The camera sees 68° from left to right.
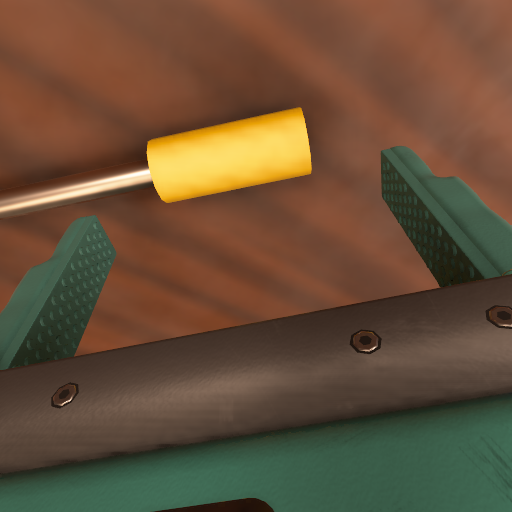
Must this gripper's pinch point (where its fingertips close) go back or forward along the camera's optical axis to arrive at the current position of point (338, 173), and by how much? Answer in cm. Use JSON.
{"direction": "forward", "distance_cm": 2.3}

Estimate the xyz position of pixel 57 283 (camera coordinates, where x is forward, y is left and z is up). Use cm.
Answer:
(11.8, 6.1, -0.8)

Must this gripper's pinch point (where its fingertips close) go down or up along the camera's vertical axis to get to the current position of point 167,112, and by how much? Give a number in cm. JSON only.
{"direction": "up", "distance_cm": 3.8}

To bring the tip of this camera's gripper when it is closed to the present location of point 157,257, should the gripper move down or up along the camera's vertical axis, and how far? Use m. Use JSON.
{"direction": "down", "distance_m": 0.021}

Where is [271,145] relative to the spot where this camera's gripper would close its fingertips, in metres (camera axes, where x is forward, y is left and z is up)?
(-0.012, -0.012, 0.020)

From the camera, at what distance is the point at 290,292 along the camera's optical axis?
0.217m

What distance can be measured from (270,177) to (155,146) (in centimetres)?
4.5

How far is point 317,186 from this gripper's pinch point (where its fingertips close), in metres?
0.046

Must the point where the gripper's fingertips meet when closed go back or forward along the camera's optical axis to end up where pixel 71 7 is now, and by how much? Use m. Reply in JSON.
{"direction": "back", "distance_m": 0.019}

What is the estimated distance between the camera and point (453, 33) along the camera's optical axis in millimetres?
142

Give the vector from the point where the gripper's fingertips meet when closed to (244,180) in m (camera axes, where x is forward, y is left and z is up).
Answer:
(-0.003, -0.002, 0.009)

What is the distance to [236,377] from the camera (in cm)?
6.0

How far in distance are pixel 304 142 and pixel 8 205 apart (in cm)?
12.2

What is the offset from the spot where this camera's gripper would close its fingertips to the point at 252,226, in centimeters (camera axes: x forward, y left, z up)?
(3.8, -0.5, -0.5)

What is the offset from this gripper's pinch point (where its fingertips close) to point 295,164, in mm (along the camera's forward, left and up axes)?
(-7, -22, 14)

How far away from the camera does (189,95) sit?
0.151 metres

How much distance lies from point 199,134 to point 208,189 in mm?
21

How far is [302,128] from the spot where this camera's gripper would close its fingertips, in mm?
37

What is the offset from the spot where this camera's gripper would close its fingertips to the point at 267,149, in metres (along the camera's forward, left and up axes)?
(-0.011, -0.011, 0.019)

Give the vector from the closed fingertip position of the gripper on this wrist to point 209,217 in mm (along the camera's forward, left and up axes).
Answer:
(34, 16, -1)
